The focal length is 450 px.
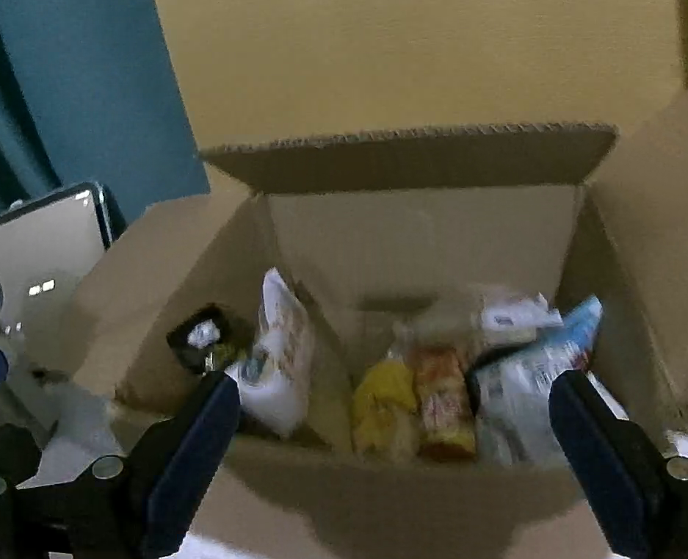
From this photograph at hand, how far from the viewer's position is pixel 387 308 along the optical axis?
1.373 ft

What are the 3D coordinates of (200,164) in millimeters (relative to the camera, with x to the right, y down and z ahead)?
(-144, -110, 422)

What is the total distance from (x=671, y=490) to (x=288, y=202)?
1.156 feet

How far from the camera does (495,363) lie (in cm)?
27.1

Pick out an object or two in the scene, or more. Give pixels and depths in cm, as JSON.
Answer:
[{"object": "white bag", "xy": [283, 366], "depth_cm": 24.9}, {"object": "orange-red packet", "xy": [445, 395], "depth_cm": 27.6}, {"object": "tablet", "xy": [26, 270], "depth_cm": 39.1}, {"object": "yellow packet", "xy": [382, 410], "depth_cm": 26.7}]

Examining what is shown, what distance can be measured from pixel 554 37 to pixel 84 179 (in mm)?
439

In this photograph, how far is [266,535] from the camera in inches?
8.34

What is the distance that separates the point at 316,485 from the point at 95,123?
38.0 centimetres

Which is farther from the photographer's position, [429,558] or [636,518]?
[429,558]

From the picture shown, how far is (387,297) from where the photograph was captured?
1.352ft

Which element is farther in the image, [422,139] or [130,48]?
[130,48]

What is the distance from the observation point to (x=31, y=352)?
0.39 m

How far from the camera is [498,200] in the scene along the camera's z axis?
332 mm

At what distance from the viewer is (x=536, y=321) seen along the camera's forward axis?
26.0 centimetres

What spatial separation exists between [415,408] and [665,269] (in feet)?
0.56

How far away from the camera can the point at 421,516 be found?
17.0 cm

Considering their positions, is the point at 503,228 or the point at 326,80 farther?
the point at 503,228

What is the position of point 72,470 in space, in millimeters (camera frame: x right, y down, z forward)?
(-240, 168, 319)
